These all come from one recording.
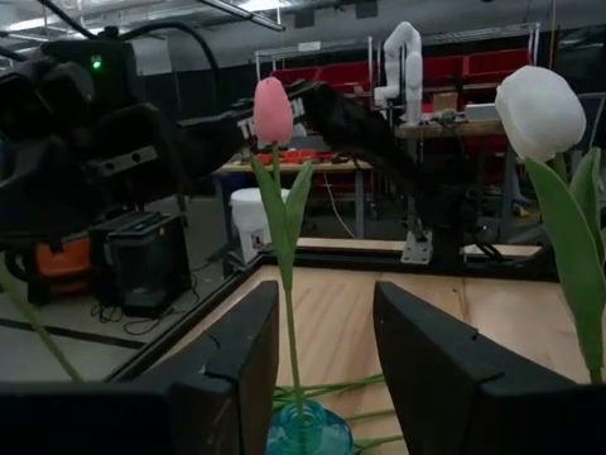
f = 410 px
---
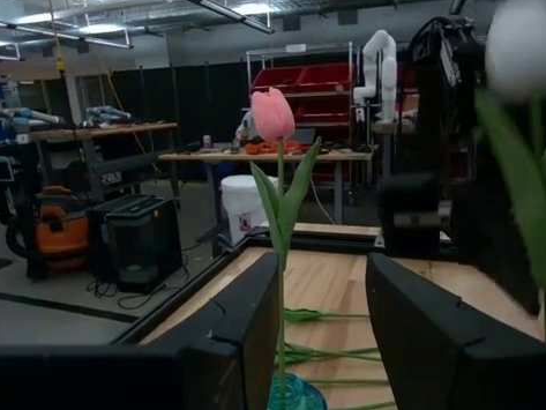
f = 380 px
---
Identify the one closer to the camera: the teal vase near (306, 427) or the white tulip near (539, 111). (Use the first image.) The white tulip
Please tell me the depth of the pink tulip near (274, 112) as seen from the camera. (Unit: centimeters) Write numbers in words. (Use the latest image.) Thirty centimetres
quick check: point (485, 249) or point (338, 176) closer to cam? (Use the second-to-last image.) Point (485, 249)
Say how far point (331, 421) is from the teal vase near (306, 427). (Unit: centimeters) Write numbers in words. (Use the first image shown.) Two centimetres
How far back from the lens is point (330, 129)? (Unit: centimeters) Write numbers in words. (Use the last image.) Three hundred fifty centimetres
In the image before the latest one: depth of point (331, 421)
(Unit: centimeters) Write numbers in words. Thirty-one centimetres
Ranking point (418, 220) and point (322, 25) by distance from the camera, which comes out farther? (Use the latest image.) Point (322, 25)
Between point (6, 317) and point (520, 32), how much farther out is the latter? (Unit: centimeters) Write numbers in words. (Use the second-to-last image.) One hundred thirty-eight centimetres
